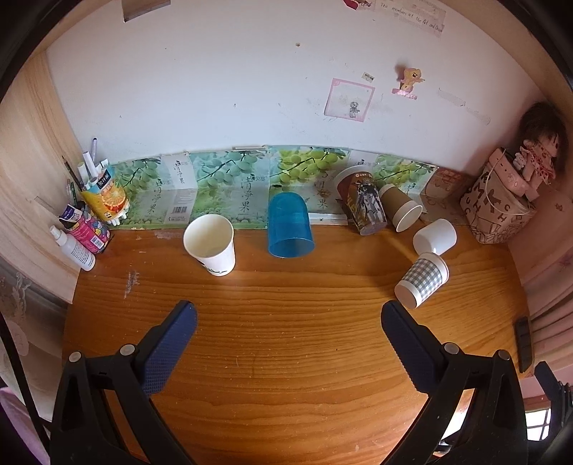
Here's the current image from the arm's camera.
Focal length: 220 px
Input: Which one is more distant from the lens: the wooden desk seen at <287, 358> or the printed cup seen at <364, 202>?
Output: My answer is the printed cup.
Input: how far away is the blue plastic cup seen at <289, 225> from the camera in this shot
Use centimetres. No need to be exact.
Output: About 34 centimetres from the camera.
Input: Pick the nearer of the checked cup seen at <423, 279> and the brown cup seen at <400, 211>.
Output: The nearer one is the checked cup.
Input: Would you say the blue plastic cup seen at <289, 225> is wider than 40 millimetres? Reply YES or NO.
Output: YES
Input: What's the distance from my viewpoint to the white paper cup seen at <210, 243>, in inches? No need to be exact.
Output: Close to 12 inches.
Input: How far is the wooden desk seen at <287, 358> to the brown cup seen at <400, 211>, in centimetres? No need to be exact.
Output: They're about 32 centimetres apart.
